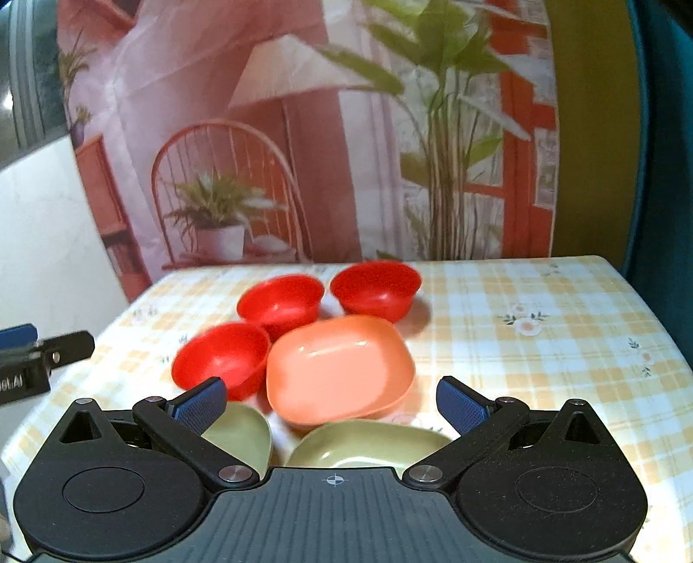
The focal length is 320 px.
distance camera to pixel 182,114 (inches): 22.8
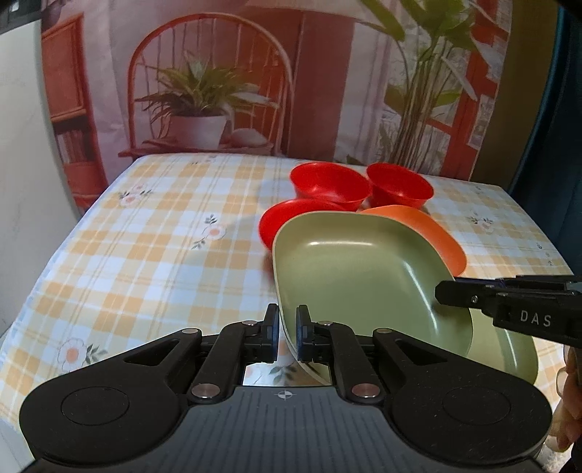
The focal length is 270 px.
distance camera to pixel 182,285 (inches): 11.2
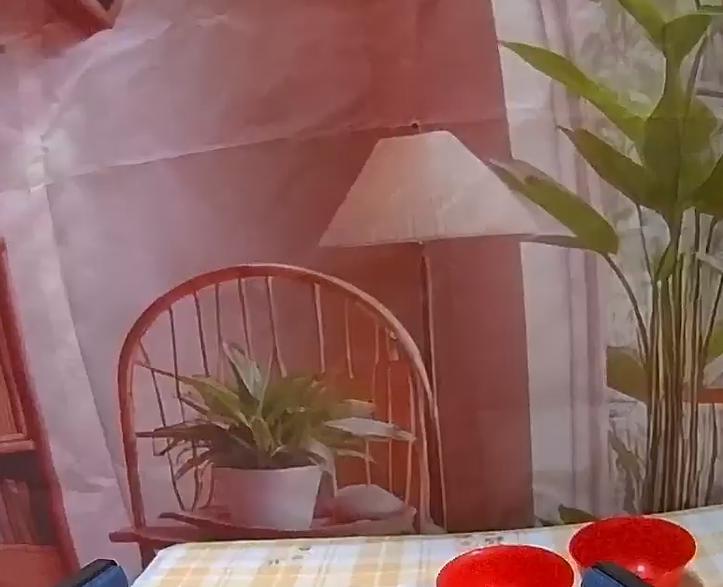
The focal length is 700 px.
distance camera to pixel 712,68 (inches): 28.4
